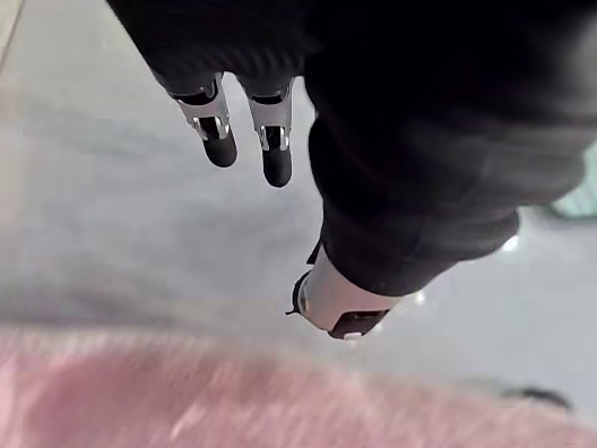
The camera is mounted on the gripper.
**What distance separates the surface at (158,40) from the camera?**
About 8.6 centimetres

**camera to the surface at (464,214) distance pls**
About 6.1 centimetres

**Estimate the camera's range to the surface at (79,330).**
About 14.1 centimetres

**Distance of the surface at (328,302) from the lens?**
About 8.8 centimetres

**Depth estimate for the surface at (72,412), please.**
About 7.4 centimetres

